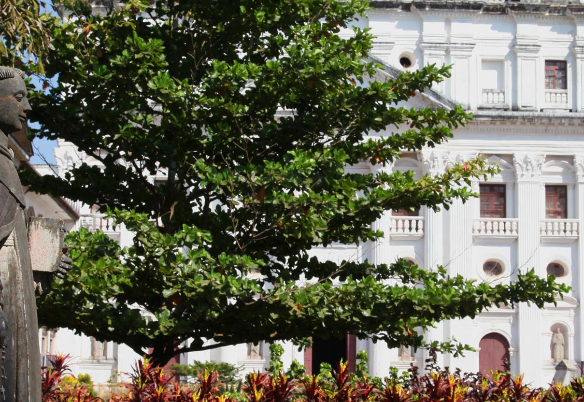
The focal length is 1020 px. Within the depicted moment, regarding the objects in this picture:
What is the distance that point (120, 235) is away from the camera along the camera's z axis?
90.8 ft

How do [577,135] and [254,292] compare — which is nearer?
[254,292]

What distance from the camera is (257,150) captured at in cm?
1073

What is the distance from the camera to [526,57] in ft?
113

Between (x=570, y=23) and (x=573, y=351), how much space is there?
1098 cm

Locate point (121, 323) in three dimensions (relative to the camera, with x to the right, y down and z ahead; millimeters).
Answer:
(-1617, 1162, 9729)

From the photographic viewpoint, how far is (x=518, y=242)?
3344 cm

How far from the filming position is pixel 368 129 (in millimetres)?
11377

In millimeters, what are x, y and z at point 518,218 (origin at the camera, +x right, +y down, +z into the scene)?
(7402, 571, 33505)

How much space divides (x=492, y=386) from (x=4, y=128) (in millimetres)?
8284

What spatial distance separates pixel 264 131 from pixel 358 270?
1807mm

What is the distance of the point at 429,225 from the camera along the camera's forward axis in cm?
3362

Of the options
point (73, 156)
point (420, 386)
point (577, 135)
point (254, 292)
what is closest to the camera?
point (254, 292)

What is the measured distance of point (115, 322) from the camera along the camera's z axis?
31.9 ft

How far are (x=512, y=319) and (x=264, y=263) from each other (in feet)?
79.9

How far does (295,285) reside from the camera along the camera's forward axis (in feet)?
34.8

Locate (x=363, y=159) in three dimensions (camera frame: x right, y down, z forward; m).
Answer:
(0.76, -0.44, 10.81)

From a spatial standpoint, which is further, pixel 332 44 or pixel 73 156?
pixel 73 156

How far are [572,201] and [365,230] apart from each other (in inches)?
971

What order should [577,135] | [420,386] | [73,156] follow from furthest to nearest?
[577,135] > [73,156] > [420,386]

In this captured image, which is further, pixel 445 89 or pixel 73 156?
pixel 445 89

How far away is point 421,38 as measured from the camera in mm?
34523

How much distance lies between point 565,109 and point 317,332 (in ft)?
83.5
